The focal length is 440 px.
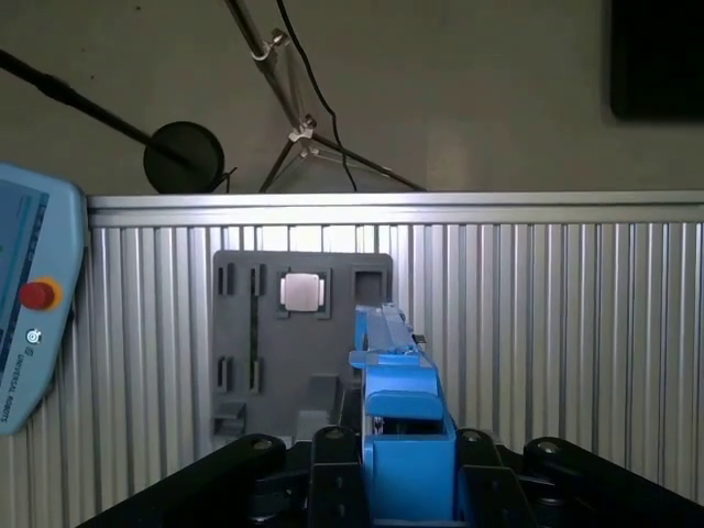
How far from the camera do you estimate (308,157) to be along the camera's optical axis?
1.265 m

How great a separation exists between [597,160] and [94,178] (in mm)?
1530

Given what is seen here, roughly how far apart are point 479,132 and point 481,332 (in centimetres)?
96.8

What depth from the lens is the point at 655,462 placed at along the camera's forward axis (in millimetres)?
517

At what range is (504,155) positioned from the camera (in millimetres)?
1317

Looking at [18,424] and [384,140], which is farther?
[384,140]

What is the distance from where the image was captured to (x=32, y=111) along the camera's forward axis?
1.306m

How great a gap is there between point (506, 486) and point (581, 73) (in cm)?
155.1

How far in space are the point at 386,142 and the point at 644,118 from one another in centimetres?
79.6

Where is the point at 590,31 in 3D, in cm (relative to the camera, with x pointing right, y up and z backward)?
(73.7, 73.8, -133.0)

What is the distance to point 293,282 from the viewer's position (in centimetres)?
49.1

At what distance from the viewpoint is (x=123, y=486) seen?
1.665 ft

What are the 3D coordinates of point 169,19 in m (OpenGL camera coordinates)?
(-0.548, 0.758, -1.301)

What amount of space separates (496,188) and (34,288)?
46.75 inches

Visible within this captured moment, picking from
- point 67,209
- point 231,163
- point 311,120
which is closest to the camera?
point 67,209

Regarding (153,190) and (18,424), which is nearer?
(18,424)

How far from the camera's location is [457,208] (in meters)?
0.519

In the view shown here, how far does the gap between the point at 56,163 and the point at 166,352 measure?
1128 mm

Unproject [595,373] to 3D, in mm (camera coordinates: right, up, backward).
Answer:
(292, -123, -516)

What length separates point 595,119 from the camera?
132.2 cm

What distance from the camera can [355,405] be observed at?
136mm

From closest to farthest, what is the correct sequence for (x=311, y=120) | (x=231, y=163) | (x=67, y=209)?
1. (x=67, y=209)
2. (x=311, y=120)
3. (x=231, y=163)

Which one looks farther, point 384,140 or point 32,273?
point 384,140
